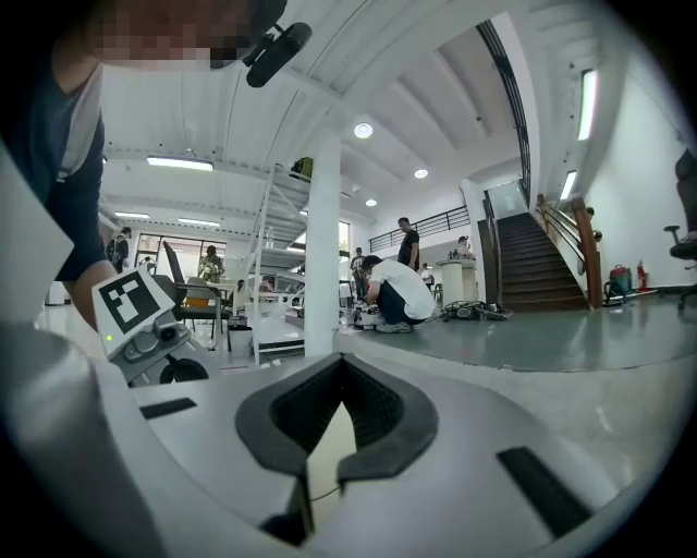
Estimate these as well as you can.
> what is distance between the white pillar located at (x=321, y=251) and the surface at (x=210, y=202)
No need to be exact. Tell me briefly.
Best guess: 14 feet.
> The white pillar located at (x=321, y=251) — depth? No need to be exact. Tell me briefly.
Close to 5 feet.
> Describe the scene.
A wide fisheye view shows a bright indoor workspace with white walls, ceiling lights and a staircase leading up. Several people are around the room, including one crouching over something on the floor. Part of a gripper fills the foreground, and a person leans in at the left near a device with a black-and-white square marker.
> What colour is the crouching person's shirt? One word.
White
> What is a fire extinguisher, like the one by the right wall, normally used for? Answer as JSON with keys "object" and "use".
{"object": "fire extinguisher", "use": "putting out small fires"}
